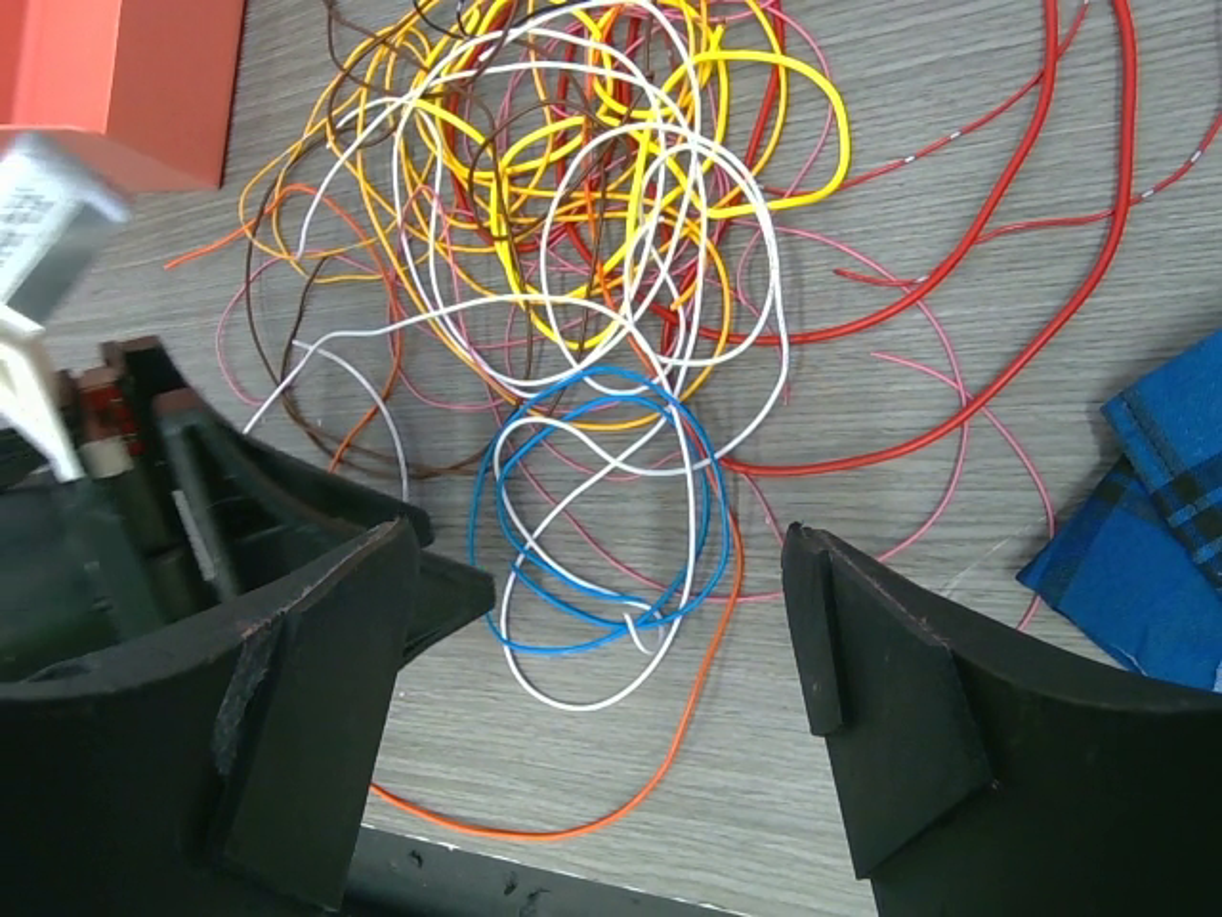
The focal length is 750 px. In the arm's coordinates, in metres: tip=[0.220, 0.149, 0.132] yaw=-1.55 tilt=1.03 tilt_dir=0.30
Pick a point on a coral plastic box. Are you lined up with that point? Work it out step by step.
Coral plastic box: pixel (125, 81)
Where the gripper would land if lowered straight down: (751, 541)
Gap right in the image ≈ -0.251 m
Gap up in the image ≈ 0.192 m
Image right, in the arm's axes = (cos(yaw), sin(yaw)) = (cos(-1.55), sin(-1.55)) = (0.021, -1.000)
Image up, in the arm's axes = (-sin(yaw), cos(yaw)) = (1.000, 0.021)
Move = gap right × image right + gap up × image up = -0.251 × (0.021, -1.000) + 0.192 × (1.000, 0.021) = (0.187, 0.255) m
Goal = tip + move = (0.220, 0.149) + (0.187, 0.255) = (0.407, 0.404) m
Distance to move = √(0.187² + 0.255²) = 0.316 m
Lined up (within 0.02 m)? 0.316 ≥ 0.02, so no
